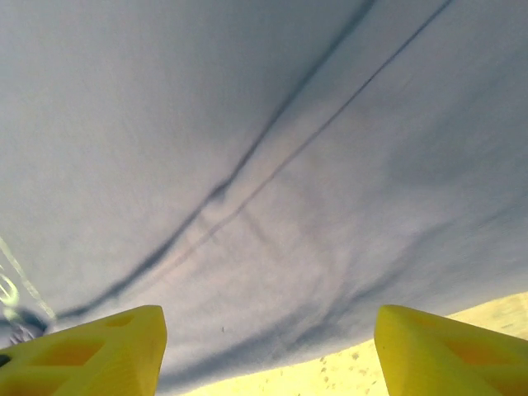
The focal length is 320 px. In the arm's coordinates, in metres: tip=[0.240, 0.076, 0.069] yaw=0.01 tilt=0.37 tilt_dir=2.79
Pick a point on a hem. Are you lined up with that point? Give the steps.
Hem: pixel (247, 198)
Where the gripper would land: (314, 236)
Error right in the image ~ -0.033 m
Error up in the image ~ 0.014 m
Image right, in the arm's axes = (cos(yaw), sin(yaw)) = (cos(0.01), sin(0.01)) = (1.000, 0.010)
Image up, in the arm's axes = (-sin(yaw), cos(yaw)) = (-0.010, 1.000)
Move = error right * image right + error up * image up = -0.033 * (1.000, 0.010) + 0.014 * (-0.010, 1.000) = (-0.033, 0.014) m
New position = tip + move = (0.240, 0.076) + (-0.033, 0.014) = (0.207, 0.090) m
Length of the move = sqrt((-0.033)**2 + 0.014**2) = 0.036 m
Lined up (within 0.02 m)? 0.036 >= 0.02, so no
